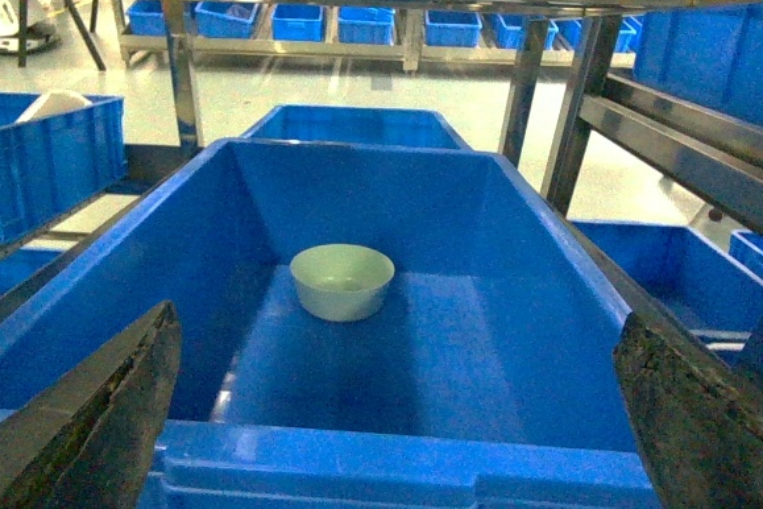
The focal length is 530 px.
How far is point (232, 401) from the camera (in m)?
0.476
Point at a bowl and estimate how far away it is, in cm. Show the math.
Position in the image: (343, 278)
Edge pixels: (295, 282), (388, 282)
Apparent span = 388 - 295 = 93 px
True span ≈ 11.2 cm
Depth = focal length × true span / apparent span = 530 × 11.2 / 93 = 63.8 cm
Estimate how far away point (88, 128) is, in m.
0.954
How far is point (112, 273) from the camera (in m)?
0.359
